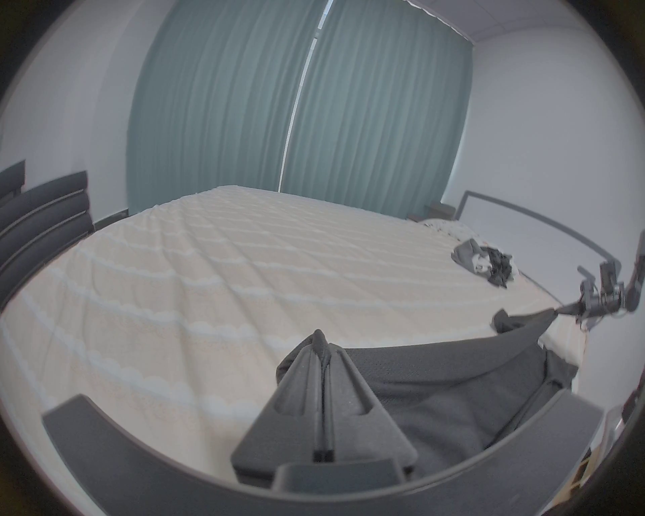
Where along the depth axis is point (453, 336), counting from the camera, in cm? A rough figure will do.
approximately 23 cm
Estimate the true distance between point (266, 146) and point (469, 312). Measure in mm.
approximately 1616 mm
